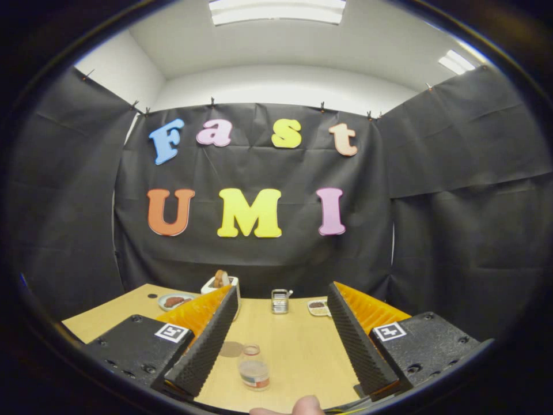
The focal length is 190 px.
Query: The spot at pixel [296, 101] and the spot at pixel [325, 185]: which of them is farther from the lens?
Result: the spot at pixel [296, 101]
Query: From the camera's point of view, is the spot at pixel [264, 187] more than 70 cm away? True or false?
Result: true
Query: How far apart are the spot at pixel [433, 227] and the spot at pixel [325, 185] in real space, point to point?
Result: around 67.4 cm
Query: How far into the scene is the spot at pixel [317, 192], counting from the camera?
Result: around 103.5 cm
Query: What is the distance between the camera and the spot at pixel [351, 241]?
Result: around 98.7 cm
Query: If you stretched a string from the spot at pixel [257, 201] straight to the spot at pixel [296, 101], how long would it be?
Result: around 98.0 cm
